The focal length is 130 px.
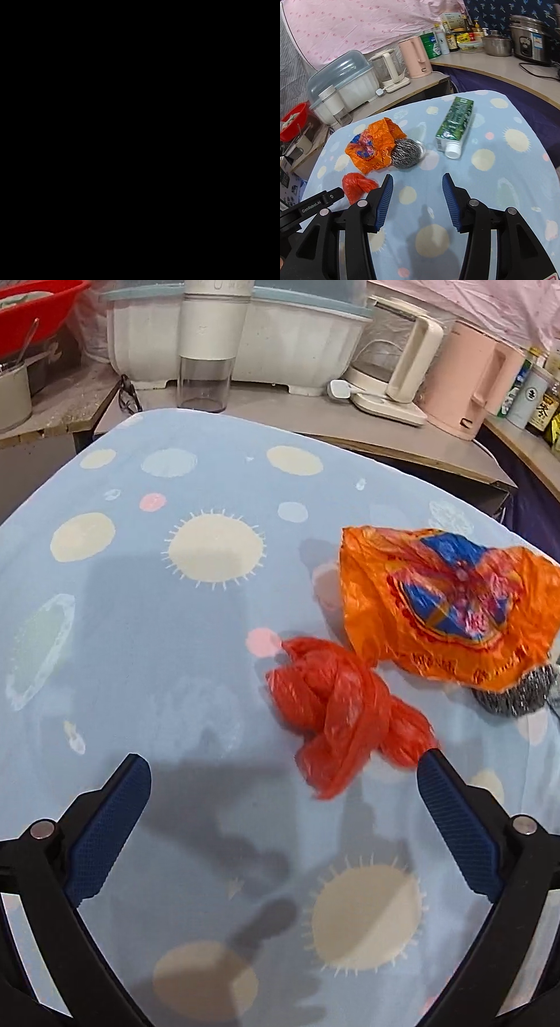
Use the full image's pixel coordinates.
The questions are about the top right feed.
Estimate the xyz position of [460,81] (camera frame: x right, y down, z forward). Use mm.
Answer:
(232, -333, 680)

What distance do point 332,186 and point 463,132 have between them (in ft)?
1.114

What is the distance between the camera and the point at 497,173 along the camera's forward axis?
0.196 m

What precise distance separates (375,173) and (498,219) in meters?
0.254

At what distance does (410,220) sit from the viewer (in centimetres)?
18.5

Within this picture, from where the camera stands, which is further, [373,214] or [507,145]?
[507,145]

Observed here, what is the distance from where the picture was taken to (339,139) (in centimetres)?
43.1

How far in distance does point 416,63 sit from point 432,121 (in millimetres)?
496

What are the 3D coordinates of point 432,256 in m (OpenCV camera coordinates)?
(0.019, 0.164, 0.135)

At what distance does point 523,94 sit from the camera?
0.365m

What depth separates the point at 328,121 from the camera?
58.1 cm

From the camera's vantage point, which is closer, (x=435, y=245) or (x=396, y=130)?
(x=435, y=245)

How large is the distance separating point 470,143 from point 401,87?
53.4 cm

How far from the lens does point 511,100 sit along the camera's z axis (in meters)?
0.448

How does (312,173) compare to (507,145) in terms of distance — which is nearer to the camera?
(507,145)

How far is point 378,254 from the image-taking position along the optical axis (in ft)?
0.491

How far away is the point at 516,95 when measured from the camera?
0.402m
